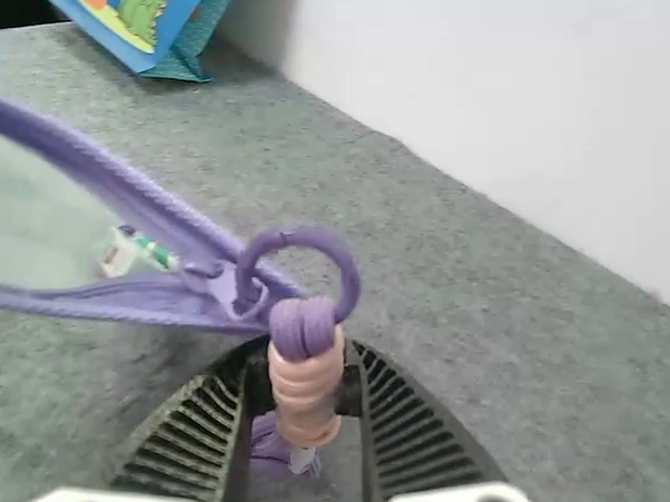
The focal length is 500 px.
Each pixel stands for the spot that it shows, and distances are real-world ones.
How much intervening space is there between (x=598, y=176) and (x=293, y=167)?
259 mm

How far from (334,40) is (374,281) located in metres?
0.297

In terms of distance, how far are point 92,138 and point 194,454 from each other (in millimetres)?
404

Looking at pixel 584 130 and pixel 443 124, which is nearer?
pixel 584 130

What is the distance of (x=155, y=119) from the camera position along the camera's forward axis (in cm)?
46.4

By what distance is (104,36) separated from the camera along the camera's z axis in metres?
0.509

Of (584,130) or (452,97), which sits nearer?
(584,130)

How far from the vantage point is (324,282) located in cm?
35.2

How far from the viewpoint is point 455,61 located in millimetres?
456

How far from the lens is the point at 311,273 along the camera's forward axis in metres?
0.356

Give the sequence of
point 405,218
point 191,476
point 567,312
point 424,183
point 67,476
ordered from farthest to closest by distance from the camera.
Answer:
point 424,183 → point 405,218 → point 567,312 → point 67,476 → point 191,476

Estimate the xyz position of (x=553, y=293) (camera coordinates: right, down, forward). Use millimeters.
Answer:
(172, 33, 394)

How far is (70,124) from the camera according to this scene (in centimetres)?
43.2

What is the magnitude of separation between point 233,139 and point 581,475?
0.375 m

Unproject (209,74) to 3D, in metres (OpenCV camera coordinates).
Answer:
(-0.138, -0.195, 0.557)

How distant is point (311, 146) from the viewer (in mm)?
484

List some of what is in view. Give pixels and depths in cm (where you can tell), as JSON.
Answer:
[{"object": "white wall", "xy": [476, 107], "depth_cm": 45.9}, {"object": "blue-green printed box", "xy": [144, 10], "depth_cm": 49.9}, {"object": "pouch", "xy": [42, 206]}, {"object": "purple ring", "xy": [299, 275]}]

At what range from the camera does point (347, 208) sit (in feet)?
1.385
